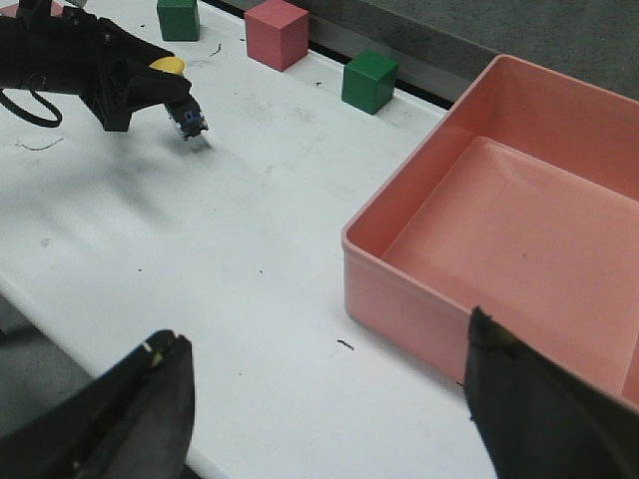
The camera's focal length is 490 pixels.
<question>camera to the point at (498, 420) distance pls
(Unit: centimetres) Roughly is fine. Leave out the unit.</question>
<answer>10</answer>
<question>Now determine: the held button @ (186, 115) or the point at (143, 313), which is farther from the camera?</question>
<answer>held button @ (186, 115)</answer>
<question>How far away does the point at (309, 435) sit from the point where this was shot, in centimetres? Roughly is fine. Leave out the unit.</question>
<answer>36</answer>
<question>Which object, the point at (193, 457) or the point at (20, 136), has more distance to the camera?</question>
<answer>point at (20, 136)</answer>
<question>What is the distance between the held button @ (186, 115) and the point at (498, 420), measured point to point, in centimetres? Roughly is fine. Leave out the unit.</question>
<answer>46</answer>
